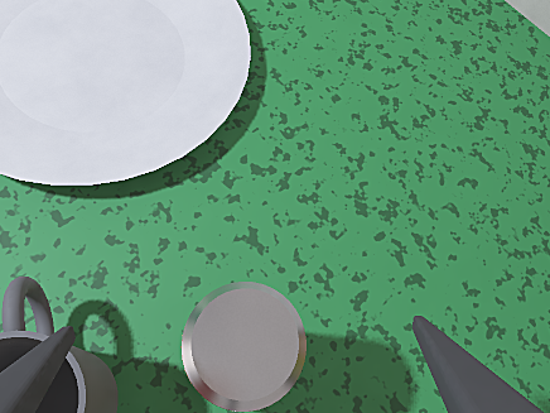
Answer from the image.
Estimate the distance that separates the mug near (54, 403) and the can near (244, 346). (in cm)
=> 17.0
I'd like to know which is nearer the camera: the can near (244, 346) or the plate near (76, 54).
=> can
Which sits further from the lens, the point at (511, 307) or the point at (323, 77)?
=> point at (323, 77)
Find the distance between the point at (459, 102) and the camera. (in cm)
=> 43.0
I want the depth gap: how far behind the mug near (54, 403) is the point at (411, 292) in cm?
=> 6.4
Checking: how far is the point at (474, 303) from my camera right now in cm?
=> 35.6
What depth would a depth sensor at the camera report for the point at (193, 249) in cm?
=> 34.1
